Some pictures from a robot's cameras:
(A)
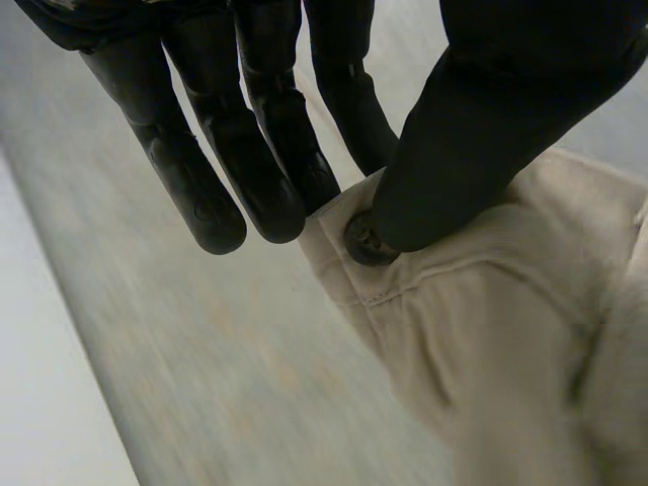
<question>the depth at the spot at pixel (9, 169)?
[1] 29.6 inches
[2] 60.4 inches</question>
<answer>[1] 29.6 inches</answer>
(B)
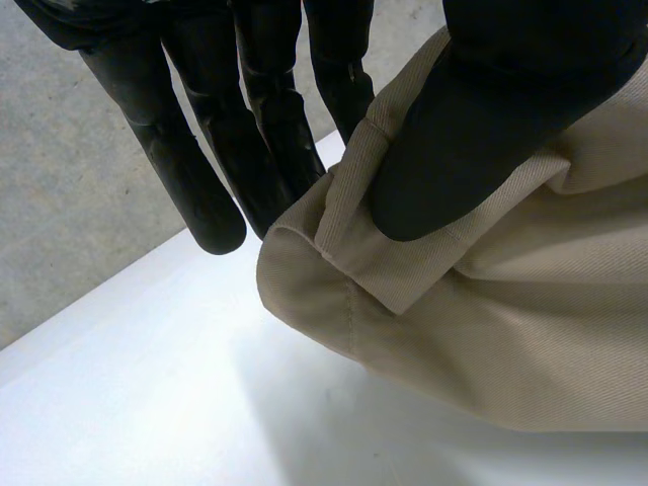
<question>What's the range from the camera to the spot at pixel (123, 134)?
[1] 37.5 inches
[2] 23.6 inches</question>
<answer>[2] 23.6 inches</answer>
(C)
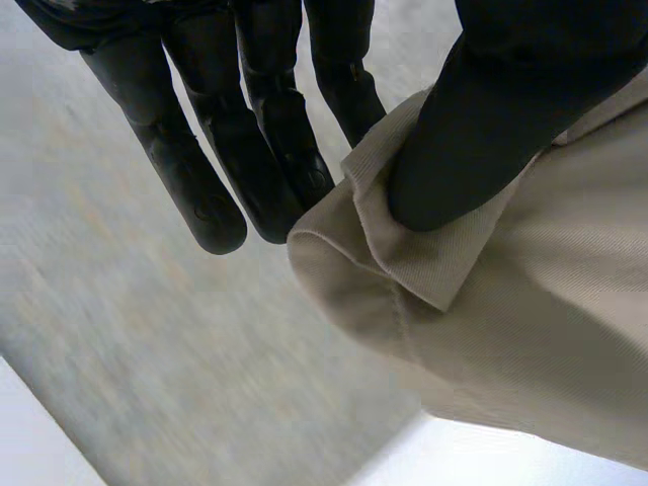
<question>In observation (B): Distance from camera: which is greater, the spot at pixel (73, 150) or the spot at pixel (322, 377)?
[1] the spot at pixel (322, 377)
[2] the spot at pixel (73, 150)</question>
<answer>[2] the spot at pixel (73, 150)</answer>
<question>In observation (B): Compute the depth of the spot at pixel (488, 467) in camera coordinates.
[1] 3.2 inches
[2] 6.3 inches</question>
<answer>[2] 6.3 inches</answer>
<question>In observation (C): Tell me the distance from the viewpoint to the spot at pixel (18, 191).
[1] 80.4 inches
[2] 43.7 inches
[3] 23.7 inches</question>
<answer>[3] 23.7 inches</answer>
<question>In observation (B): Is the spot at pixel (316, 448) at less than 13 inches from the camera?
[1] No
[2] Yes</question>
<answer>[2] Yes</answer>
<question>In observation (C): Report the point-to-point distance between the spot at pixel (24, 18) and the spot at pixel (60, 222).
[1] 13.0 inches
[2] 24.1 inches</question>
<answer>[1] 13.0 inches</answer>
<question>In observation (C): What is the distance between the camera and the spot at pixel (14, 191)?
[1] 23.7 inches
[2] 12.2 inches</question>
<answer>[1] 23.7 inches</answer>
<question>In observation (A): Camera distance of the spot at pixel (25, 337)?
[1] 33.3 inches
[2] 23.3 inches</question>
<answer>[2] 23.3 inches</answer>
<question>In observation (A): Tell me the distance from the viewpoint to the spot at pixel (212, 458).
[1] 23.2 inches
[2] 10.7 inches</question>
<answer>[1] 23.2 inches</answer>
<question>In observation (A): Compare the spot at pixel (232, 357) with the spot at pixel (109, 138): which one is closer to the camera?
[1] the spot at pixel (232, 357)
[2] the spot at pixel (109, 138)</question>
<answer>[1] the spot at pixel (232, 357)</answer>
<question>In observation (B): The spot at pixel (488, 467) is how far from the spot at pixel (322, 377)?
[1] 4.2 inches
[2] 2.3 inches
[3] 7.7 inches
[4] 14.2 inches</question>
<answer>[1] 4.2 inches</answer>
